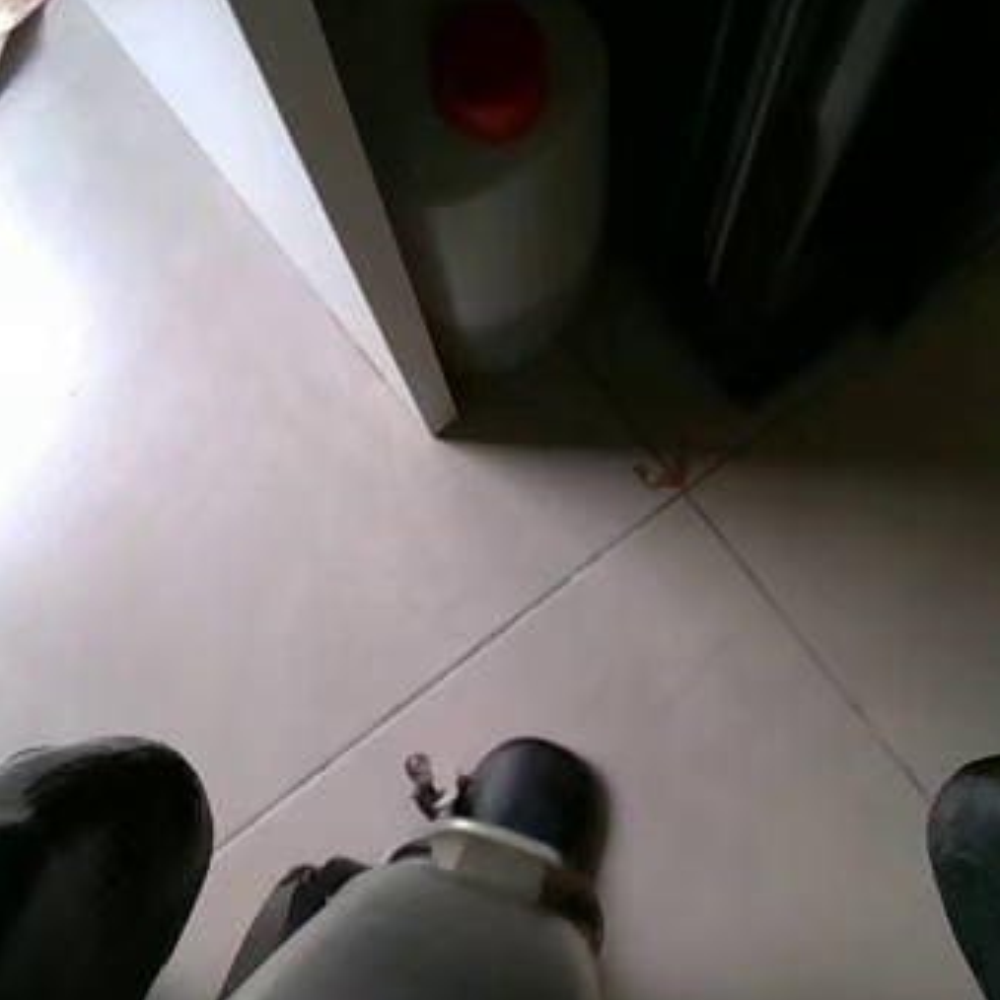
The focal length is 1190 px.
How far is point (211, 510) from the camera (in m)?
0.656
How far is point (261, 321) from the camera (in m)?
0.658
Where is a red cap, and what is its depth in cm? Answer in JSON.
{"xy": [483, 116], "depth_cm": 41.6}
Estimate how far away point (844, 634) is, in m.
0.624
